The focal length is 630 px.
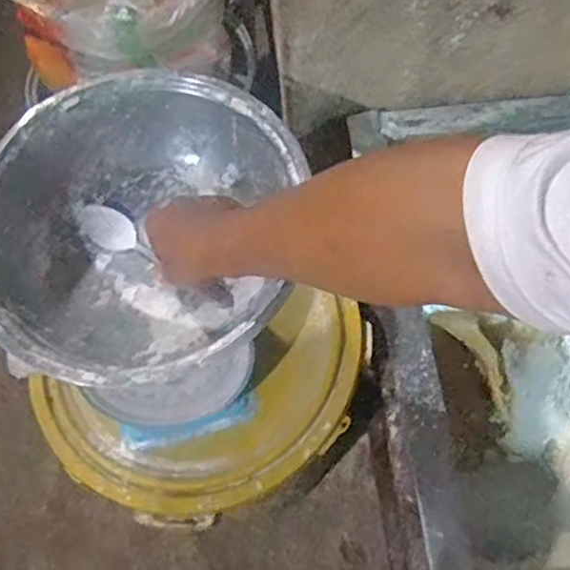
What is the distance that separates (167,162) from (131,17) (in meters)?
0.296

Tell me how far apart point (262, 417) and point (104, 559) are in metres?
0.743

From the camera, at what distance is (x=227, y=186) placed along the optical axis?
66.5 cm

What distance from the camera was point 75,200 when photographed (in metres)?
0.645

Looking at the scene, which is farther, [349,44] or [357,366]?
[357,366]

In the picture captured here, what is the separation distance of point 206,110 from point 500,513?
552 millimetres

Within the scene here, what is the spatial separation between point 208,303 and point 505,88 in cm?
40.9

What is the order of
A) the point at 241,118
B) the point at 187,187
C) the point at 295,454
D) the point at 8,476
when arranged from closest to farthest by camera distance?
1. the point at 241,118
2. the point at 187,187
3. the point at 295,454
4. the point at 8,476

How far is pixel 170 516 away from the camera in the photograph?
755 millimetres

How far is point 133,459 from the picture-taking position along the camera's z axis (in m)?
0.797

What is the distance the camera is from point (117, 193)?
66.0 cm

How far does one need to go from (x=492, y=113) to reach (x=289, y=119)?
232 mm

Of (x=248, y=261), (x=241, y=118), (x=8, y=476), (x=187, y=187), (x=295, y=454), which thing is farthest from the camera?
(x=8, y=476)

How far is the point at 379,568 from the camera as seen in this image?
1.218 meters

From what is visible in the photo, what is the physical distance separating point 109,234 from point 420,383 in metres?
0.341

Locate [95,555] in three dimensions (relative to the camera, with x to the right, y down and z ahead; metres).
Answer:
(-0.380, 0.541, 1.322)

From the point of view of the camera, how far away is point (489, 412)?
83.1cm

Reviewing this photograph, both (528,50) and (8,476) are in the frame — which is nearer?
(528,50)

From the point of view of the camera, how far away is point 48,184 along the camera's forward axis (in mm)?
624

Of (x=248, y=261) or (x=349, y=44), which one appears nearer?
(x=248, y=261)

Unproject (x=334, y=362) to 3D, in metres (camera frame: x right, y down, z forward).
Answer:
(0.060, 0.094, 0.777)

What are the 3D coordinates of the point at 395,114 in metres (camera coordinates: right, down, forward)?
(0.127, -0.196, 0.710)

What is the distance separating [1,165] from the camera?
57.5 cm
